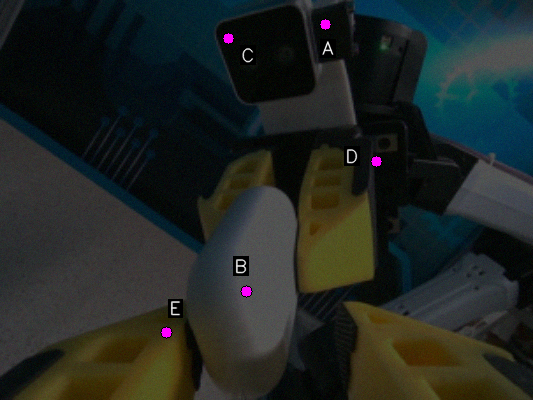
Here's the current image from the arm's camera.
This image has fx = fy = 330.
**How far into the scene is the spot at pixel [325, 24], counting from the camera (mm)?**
141

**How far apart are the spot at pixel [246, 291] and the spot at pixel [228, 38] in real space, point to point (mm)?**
126

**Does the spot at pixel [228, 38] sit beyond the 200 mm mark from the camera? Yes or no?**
no

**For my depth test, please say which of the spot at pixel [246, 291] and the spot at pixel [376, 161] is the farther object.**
spot at pixel [376, 161]

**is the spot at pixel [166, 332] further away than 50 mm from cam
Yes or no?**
yes

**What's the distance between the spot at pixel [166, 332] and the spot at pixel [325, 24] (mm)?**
136

